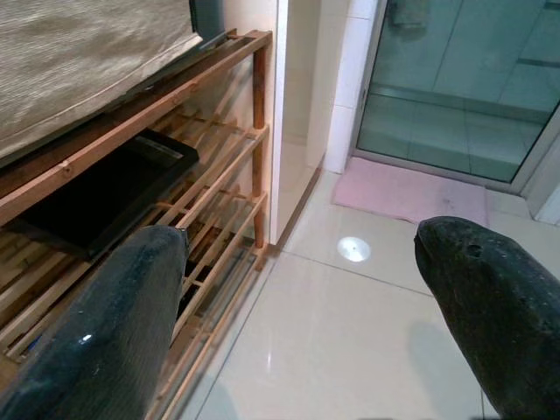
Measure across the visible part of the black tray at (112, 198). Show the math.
Physical span ≈ 25.3 cm
Opposite edges: (48, 243), (188, 147)
Span in pixels = √((188 − 48)² + (243 − 147)²) = 170 px
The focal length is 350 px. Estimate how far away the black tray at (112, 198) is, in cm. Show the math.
Distance = focal length × physical span / span in pixels = 350 × 25.3 / 170 = 52.1 cm
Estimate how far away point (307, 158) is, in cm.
101.9
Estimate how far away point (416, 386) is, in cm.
76.7
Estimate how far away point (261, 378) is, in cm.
77.5
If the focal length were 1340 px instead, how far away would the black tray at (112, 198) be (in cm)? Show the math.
Distance = focal length × physical span / span in pixels = 1340 × 25.3 / 170 = 199.4 cm
